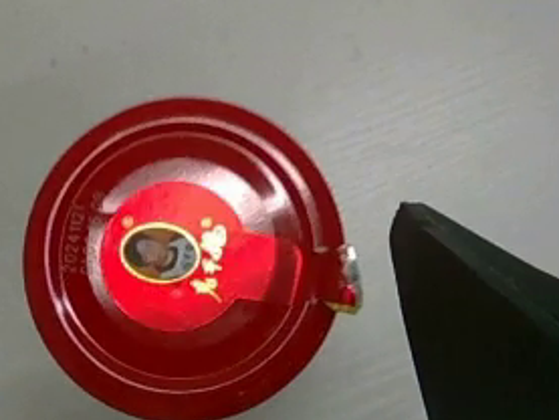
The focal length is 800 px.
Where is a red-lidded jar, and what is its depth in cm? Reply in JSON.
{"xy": [192, 263], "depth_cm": 16.0}
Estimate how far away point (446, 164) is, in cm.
29.6
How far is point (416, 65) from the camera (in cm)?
30.7
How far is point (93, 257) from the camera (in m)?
0.163
